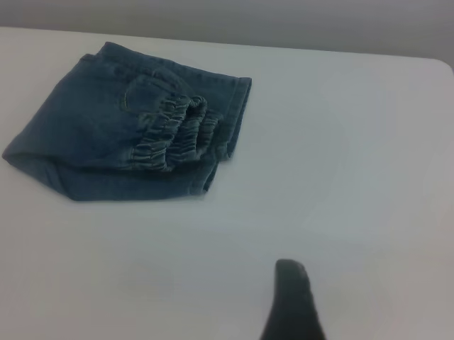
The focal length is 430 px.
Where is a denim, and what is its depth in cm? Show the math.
Location: (136, 127)
Endpoints: (40, 107), (231, 156)
Size in the image = √((231 − 40)² + (156 − 107)²) = 197 px
Physical size ≈ 27.0 cm
Distance = focal length × physical size ÷ size in the image = 430 × 27.0 ÷ 197 = 58.9 cm
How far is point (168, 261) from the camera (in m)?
0.492
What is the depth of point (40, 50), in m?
0.765
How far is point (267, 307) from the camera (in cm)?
45.7
